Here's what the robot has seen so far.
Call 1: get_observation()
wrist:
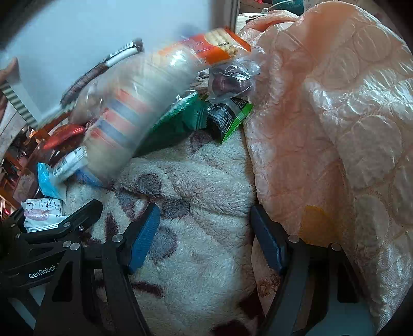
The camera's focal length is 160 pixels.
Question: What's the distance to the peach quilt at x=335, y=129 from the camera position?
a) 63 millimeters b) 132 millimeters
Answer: a) 63 millimeters

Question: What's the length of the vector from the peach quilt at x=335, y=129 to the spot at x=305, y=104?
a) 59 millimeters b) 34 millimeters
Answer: a) 59 millimeters

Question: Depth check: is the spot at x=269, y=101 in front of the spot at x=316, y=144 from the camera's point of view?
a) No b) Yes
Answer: a) No

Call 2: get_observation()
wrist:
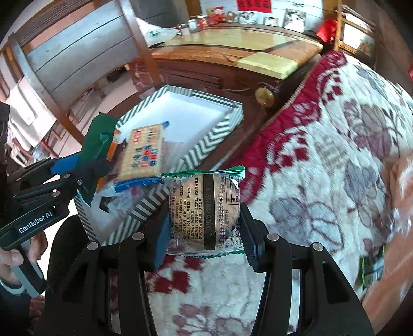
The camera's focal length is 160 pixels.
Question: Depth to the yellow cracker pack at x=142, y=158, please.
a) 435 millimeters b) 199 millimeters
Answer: b) 199 millimeters

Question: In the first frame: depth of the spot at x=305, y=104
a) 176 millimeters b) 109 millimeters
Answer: b) 109 millimeters

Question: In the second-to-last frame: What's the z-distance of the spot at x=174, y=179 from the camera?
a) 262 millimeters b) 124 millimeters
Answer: b) 124 millimeters

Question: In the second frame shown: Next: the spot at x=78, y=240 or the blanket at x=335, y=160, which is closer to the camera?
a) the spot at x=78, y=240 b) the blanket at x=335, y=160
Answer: a) the spot at x=78, y=240

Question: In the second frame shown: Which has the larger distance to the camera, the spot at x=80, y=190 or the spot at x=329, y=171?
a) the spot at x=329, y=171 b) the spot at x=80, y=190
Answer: a) the spot at x=329, y=171

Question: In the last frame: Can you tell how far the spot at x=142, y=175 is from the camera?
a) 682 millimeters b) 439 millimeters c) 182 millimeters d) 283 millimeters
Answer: c) 182 millimeters

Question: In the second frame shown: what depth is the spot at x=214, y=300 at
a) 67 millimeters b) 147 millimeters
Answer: b) 147 millimeters

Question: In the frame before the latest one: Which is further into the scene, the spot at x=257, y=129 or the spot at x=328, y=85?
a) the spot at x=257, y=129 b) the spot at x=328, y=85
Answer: a) the spot at x=257, y=129

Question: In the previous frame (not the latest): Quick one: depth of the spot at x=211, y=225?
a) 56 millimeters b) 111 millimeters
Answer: b) 111 millimeters

